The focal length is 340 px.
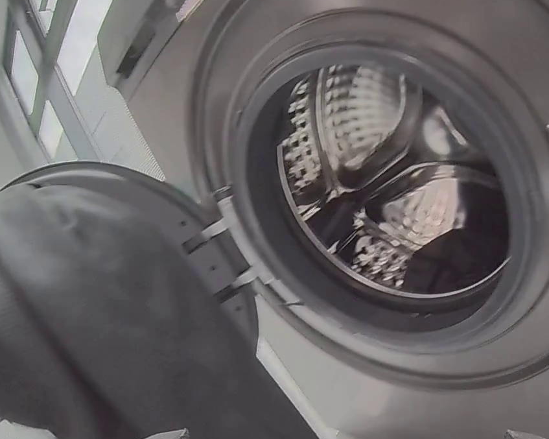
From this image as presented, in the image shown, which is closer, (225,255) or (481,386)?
(481,386)

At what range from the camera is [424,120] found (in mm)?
484

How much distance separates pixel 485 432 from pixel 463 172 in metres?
0.387

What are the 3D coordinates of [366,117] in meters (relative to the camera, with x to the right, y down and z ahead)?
(0.156, -0.183, 0.571)

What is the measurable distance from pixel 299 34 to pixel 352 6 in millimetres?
52

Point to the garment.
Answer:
(102, 340)

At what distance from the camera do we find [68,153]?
2752 millimetres

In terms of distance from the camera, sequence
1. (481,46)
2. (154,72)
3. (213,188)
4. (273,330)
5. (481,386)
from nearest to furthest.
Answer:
(481,46)
(481,386)
(154,72)
(213,188)
(273,330)

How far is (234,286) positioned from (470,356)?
0.983ft

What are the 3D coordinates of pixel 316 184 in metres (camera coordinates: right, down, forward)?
(0.083, -0.071, 0.672)

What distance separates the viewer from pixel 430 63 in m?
0.197

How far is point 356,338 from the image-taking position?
39.6cm

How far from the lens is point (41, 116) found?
9.734 ft

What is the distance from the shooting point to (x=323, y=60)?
0.813 ft

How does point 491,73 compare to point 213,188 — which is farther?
point 213,188

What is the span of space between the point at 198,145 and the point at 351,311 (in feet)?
0.915

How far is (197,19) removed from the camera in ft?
1.002

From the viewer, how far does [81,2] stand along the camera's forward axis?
5.775ft
